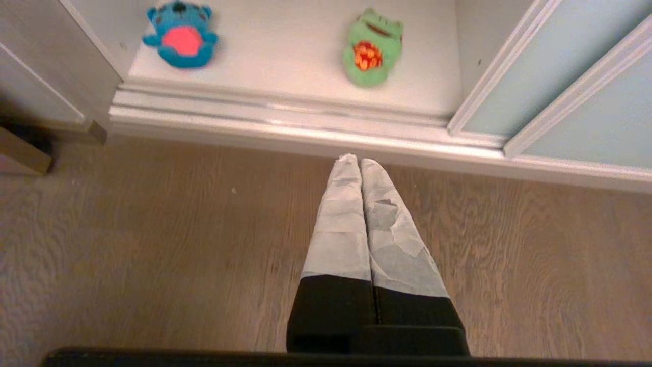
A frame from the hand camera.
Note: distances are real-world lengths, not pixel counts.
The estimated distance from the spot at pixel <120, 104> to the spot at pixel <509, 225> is 927mm.
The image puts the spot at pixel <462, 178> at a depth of 786mm.
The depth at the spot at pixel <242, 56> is 782mm.
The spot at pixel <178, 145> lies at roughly 782mm from the camera.
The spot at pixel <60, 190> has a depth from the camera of 724mm.
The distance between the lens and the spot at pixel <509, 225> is 753mm.
